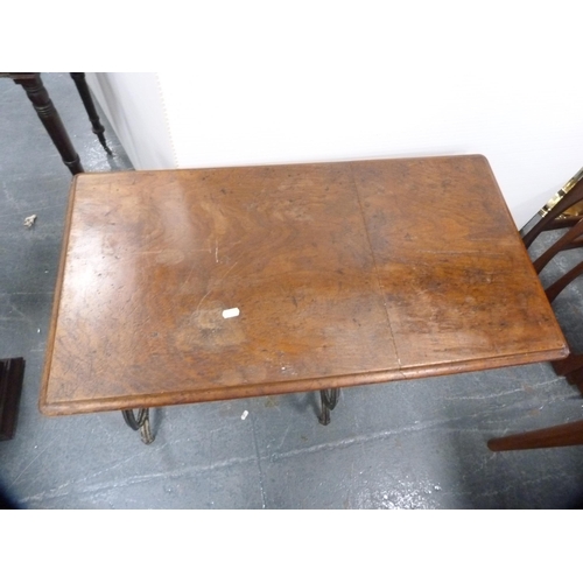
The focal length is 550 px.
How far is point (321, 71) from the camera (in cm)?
103.3
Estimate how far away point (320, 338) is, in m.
0.940
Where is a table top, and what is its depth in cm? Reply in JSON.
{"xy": [287, 281], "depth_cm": 99.3}
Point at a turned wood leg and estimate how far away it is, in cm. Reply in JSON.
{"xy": [51, 120], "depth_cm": 129.8}
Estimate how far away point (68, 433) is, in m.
1.332
